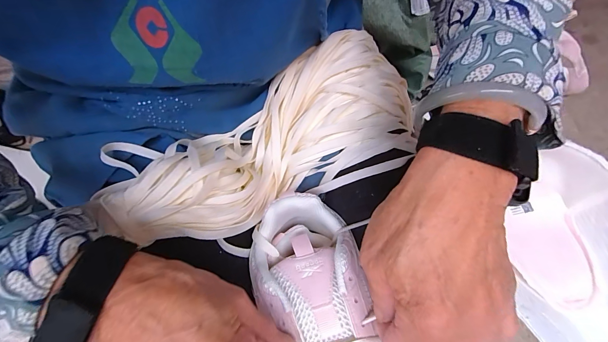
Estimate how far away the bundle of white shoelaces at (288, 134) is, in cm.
27.7
